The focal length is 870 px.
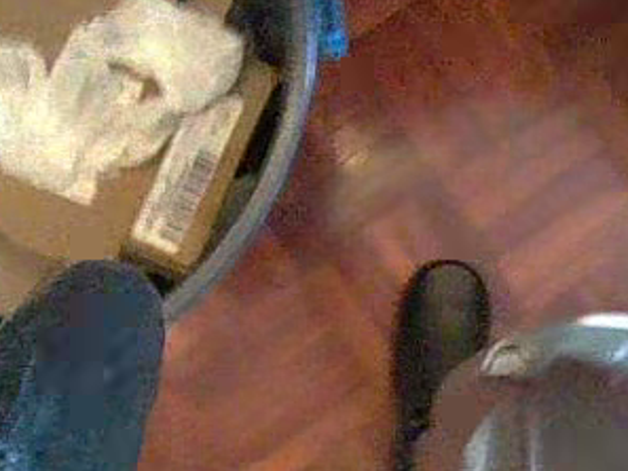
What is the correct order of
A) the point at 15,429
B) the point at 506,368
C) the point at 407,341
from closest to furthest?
the point at 15,429
the point at 506,368
the point at 407,341

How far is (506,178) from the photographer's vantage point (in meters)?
0.647

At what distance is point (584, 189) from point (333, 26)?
30.2 centimetres

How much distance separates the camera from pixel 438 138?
0.651m

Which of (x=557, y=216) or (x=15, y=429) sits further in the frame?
(x=557, y=216)

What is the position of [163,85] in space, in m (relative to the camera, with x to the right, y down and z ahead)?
(-0.088, -0.088, 0.509)

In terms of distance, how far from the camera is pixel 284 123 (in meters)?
0.392

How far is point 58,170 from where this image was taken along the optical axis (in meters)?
0.519

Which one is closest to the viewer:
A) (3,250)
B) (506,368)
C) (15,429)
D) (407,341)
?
(15,429)

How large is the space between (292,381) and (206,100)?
0.243 metres

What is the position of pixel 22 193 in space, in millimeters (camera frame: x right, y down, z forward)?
(-173, -25, 516)

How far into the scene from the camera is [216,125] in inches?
19.85

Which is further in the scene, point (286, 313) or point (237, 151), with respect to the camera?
point (286, 313)

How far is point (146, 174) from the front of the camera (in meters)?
0.518

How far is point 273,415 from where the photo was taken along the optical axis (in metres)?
0.647

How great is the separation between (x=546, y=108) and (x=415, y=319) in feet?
0.637

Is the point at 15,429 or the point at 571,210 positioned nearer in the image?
the point at 15,429

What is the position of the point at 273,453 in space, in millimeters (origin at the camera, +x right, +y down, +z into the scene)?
(-31, 167, 644)

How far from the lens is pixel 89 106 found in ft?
1.707

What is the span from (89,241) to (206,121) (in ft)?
0.323

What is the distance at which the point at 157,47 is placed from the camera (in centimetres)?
50.1

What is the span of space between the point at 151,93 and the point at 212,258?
169mm

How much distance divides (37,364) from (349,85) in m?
0.597
